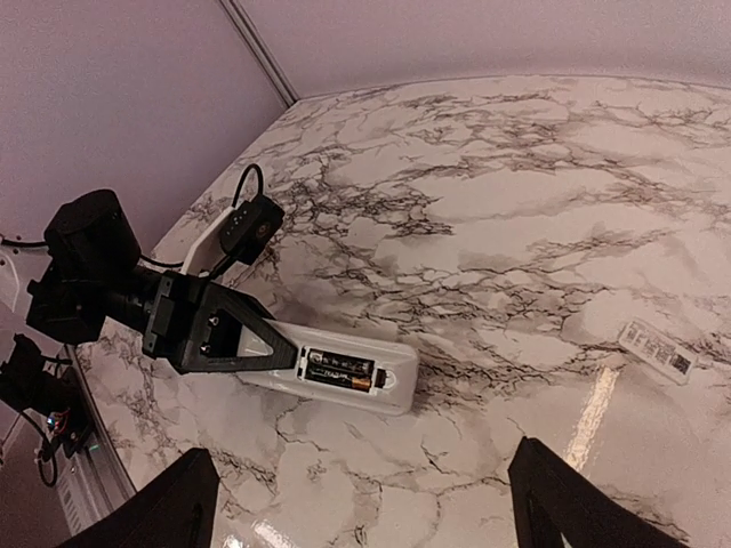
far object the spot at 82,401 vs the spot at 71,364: The spot at 71,364
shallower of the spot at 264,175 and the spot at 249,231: The spot at 249,231
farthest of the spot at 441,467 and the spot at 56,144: The spot at 56,144
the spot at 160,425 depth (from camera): 36 cm
